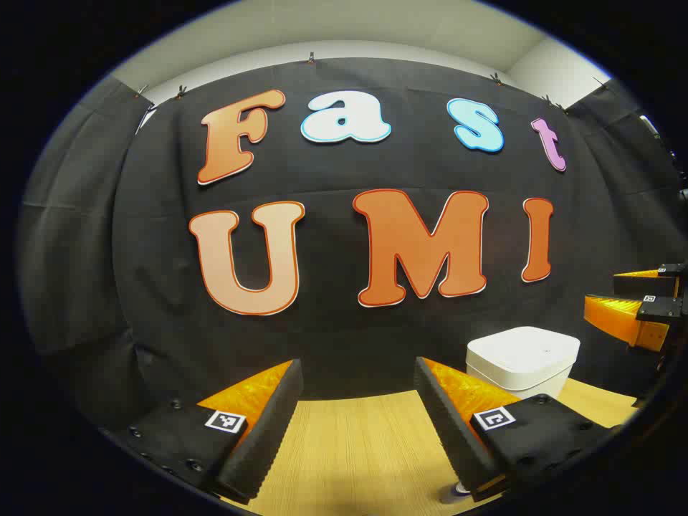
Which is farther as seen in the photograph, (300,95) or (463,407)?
(300,95)

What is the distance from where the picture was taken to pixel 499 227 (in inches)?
18.62

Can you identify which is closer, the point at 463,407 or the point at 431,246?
the point at 463,407

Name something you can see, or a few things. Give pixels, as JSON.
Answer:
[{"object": "bin", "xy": [522, 358]}, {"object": "wooden table", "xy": [356, 444]}]

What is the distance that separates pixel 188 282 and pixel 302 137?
0.468 meters

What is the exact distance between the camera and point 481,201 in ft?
1.544

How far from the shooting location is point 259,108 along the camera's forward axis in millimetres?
426

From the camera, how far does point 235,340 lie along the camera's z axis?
478 mm

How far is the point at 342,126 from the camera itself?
1.448ft

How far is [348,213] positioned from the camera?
461 mm

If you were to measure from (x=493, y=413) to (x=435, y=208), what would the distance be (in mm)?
476

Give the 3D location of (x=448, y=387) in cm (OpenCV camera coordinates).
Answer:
(5.5, 7.8, 9.4)

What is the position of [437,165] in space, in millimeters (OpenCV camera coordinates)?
(214, -246, 461)

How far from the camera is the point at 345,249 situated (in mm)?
469

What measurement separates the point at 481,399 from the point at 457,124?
2.159ft

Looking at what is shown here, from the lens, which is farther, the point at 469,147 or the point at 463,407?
the point at 469,147

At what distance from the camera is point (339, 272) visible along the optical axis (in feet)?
1.557

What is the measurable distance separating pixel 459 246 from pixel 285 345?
1.574 ft
